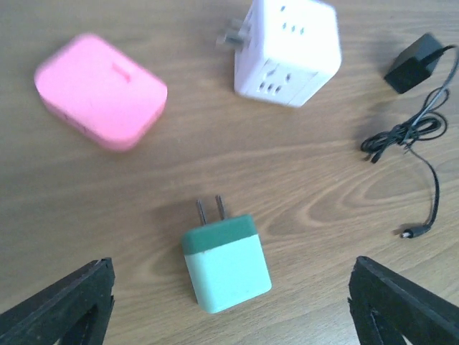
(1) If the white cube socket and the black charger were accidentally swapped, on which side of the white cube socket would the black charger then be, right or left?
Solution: left
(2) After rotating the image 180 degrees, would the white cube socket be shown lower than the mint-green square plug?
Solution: yes
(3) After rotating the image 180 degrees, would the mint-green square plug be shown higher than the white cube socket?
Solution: yes
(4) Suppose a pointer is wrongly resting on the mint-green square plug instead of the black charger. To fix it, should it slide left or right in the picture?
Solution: right
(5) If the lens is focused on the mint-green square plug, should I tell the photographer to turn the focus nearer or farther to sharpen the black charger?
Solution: farther
